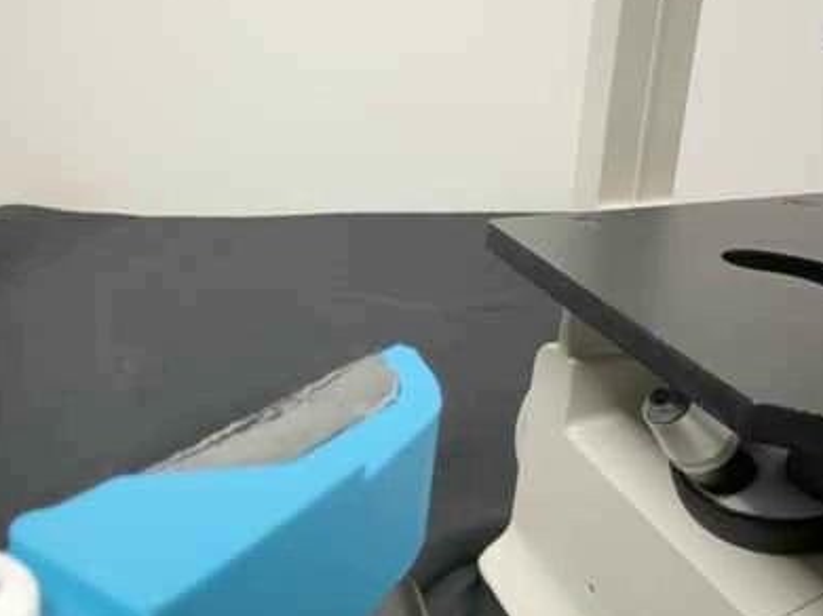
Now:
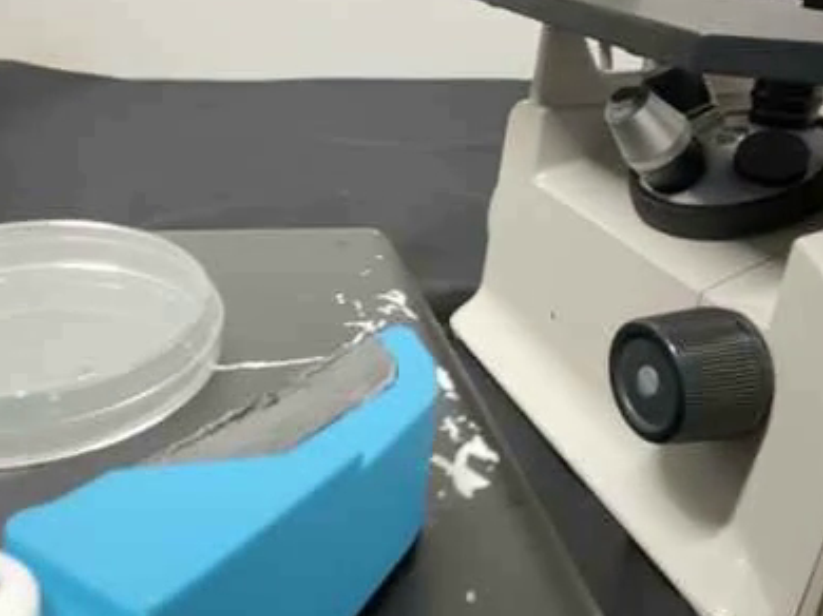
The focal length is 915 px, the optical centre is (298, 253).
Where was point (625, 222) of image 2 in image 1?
[669, 511]
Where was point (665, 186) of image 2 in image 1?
[712, 486]
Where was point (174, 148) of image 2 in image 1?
[186, 321]
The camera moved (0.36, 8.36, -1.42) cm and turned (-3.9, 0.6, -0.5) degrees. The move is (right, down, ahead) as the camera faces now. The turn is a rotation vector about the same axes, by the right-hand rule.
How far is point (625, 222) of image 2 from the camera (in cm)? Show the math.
Match in image 1: (669, 511)
Lens distortion: small
Corrected for the turn = (669, 511) rotated by (3.9, -0.6, 0.5) degrees = (650, 447)
Shift in y = 447 - 222 = 225 px
Pixels from centre = 447 - 253 = 194 px
Depth = (focal length × move down - pixels from centre × move ahead) / shift = (915 × 8.36 - 194 × (-1.42)) / 225 = (7649.4 - (-275.48)) / 225 = 7924.88 / 225 = 35.2 cm
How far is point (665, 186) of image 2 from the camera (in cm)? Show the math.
Match in image 1: (712, 486)
Lens distortion: small
Corrected for the turn = (712, 486) rotated by (3.9, -0.6, 0.5) degrees = (693, 423)
Shift in y = 423 - 186 = 237 px
Pixels from centre = 423 - 253 = 170 px
Depth = (focal length × move down - pixels from centre × move ahead) / shift = (915 × 8.36 - 170 × (-1.42)) / 237 = (7649.4 - (-241.4)) / 237 = 7890.8 / 237 = 33.3 cm
